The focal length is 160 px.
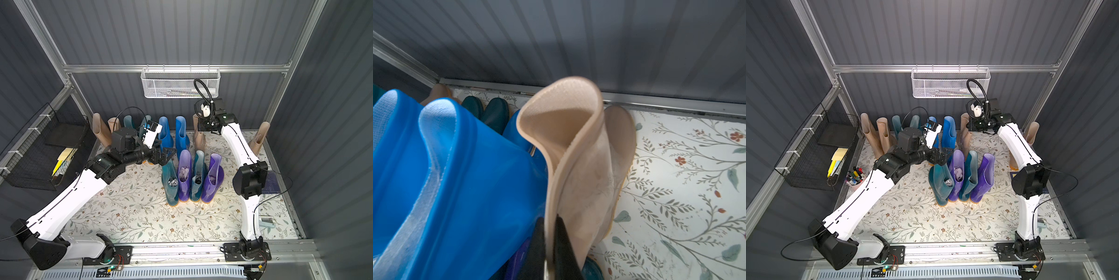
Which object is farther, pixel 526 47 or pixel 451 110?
pixel 526 47

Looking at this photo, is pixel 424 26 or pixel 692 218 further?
pixel 424 26

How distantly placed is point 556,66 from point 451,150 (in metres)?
0.310

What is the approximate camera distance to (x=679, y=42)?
23.2 centimetres

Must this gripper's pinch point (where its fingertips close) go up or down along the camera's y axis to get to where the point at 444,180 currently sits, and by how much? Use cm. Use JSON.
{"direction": "up", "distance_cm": 2.5}

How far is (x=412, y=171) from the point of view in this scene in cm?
15.4

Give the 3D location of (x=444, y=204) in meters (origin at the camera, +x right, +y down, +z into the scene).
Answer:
(-0.075, 0.039, 0.100)

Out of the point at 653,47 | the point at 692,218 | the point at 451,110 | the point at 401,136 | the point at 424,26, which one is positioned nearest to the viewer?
the point at 451,110

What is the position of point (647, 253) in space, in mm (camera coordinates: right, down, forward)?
(148, 178, 275)

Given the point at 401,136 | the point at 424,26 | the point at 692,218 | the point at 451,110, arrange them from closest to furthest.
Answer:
the point at 451,110, the point at 401,136, the point at 692,218, the point at 424,26

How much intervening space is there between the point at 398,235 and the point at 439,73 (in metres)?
0.682

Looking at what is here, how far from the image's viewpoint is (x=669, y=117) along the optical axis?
32.1cm

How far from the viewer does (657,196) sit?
29.2cm

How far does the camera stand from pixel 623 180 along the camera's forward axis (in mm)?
313

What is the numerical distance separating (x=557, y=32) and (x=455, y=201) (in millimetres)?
276

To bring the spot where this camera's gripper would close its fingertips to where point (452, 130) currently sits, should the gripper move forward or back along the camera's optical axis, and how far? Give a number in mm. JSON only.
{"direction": "forward", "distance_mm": 20}

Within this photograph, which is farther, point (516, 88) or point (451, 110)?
point (516, 88)

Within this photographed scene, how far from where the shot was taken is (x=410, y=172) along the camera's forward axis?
15.3 cm

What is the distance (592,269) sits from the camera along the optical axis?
25.9 centimetres

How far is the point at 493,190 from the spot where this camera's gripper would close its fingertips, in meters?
0.085

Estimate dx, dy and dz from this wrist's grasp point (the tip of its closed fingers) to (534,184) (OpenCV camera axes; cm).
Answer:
(-3.1, 0.9, 12.4)

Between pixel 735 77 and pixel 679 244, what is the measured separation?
265mm

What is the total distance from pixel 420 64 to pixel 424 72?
1.18 inches

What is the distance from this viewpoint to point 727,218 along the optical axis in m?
0.259

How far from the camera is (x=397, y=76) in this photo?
522 millimetres

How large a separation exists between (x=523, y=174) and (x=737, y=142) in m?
0.356

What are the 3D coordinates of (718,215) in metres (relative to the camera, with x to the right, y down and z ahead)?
(0.250, 0.111, 0.263)
